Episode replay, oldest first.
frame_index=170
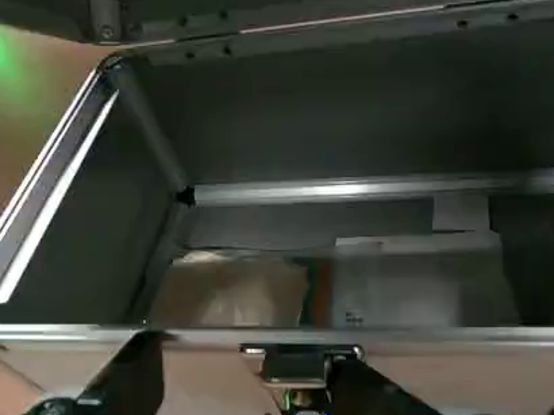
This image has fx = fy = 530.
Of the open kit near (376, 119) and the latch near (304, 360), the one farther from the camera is the open kit.
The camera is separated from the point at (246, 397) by 7.0 inches.
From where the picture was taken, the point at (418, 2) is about 9.1 inches away.
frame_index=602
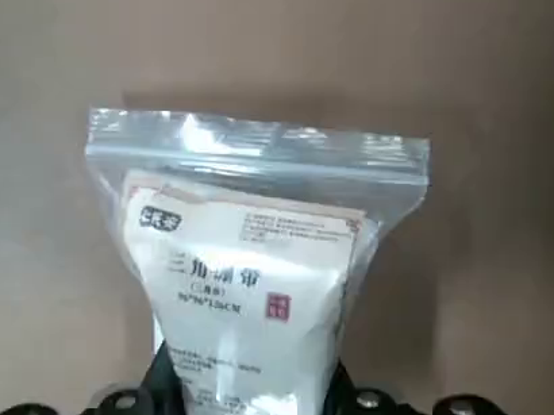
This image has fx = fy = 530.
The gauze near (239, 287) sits 4.5 inches from the camera.
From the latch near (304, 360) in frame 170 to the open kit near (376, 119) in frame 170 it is 6.7 inches.
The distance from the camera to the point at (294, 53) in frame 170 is 10.0 inches.
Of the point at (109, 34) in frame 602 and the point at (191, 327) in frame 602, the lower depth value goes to the point at (191, 327) in frame 602.
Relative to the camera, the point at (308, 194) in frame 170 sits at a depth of 12.8 inches.
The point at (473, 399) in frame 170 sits 6.2 inches from the camera.
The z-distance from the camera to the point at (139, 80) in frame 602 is 5.9 inches.
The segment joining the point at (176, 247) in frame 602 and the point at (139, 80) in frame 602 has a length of 2.3 inches.
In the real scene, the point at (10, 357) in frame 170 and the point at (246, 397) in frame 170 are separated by 3.2 inches, point to point.
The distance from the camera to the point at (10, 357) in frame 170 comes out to 7.1 inches.
